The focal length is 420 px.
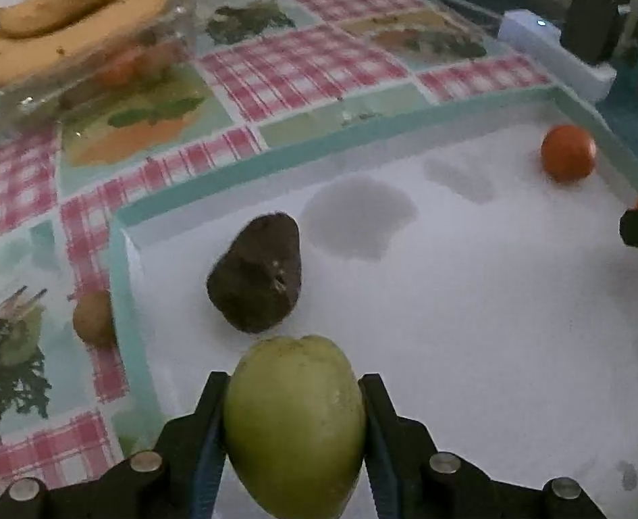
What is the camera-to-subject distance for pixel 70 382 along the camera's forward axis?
0.162 meters

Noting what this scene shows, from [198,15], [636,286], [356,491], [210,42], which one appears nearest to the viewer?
[356,491]

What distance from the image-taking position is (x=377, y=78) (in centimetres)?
26.8

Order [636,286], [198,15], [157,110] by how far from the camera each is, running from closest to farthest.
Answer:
[636,286]
[157,110]
[198,15]

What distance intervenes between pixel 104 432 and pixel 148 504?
0.367ft

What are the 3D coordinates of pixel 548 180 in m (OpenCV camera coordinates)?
(0.144, -0.050, 0.229)

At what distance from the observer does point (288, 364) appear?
0.318 feet

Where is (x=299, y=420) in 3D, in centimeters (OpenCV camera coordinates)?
(-0.4, 3.6, 8.8)

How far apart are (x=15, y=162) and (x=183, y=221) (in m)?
0.170

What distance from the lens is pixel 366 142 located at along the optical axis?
0.216 m

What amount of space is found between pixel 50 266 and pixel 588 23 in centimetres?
43.1

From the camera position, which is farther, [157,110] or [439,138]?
[157,110]

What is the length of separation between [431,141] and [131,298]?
0.602 ft

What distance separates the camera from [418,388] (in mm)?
162

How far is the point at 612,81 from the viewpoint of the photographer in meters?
0.285

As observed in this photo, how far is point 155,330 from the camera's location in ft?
0.565

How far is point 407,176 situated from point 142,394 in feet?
0.569

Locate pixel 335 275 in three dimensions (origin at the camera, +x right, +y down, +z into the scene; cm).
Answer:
(0.7, 0.7, 19.0)

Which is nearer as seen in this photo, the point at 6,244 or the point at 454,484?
the point at 454,484

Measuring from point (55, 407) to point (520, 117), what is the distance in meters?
0.323

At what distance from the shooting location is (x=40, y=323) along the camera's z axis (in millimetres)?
177

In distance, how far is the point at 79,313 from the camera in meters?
0.159
